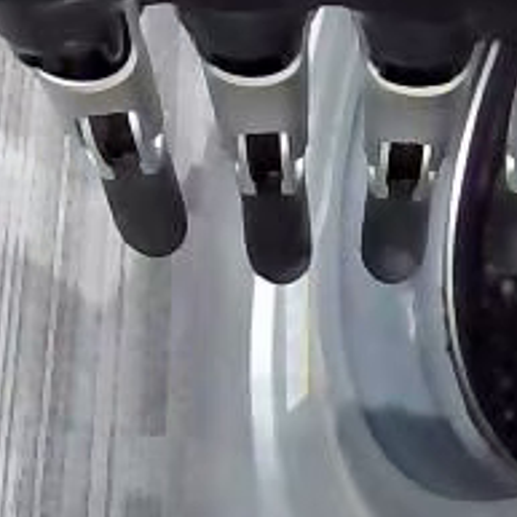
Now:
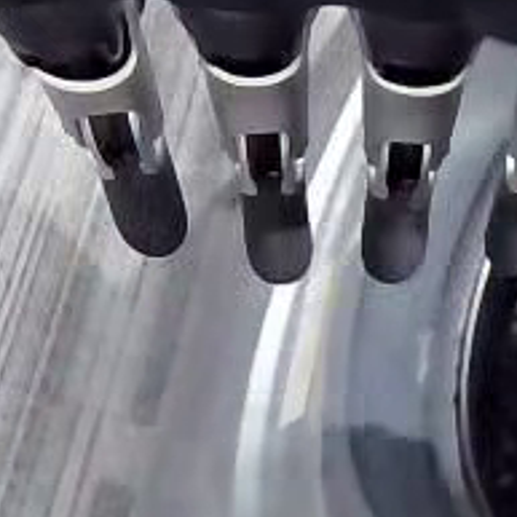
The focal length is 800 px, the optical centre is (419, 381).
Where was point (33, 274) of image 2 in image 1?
[19, 311]
